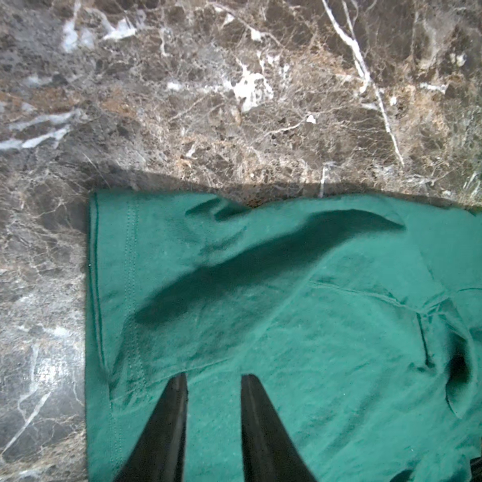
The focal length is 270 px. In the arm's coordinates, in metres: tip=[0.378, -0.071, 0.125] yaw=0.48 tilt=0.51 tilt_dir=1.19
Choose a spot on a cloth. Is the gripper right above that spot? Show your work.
Cloth: pixel (361, 298)
Going straight down, the gripper lands at: (150, 288)
Gap right in the image ~ 0.212 m
Gap up in the image ~ -0.038 m
Image right, in the arm's axes = (cos(yaw), sin(yaw)) = (cos(0.48), sin(0.48)) = (0.887, 0.462)
Image up, in the arm's axes = (-sin(yaw), cos(yaw)) = (-0.462, 0.887)
Move = gap right * image right + gap up * image up = 0.212 * (0.887, 0.462) + (-0.038) * (-0.462, 0.887) = (0.206, 0.064) m
New position = tip + move = (0.378, -0.071) + (0.206, 0.064) = (0.584, -0.007) m
Length of the move = sqrt(0.206**2 + 0.064**2) = 0.216 m
Lined up (within 0.02 m)? 0.216 >= 0.02, so no
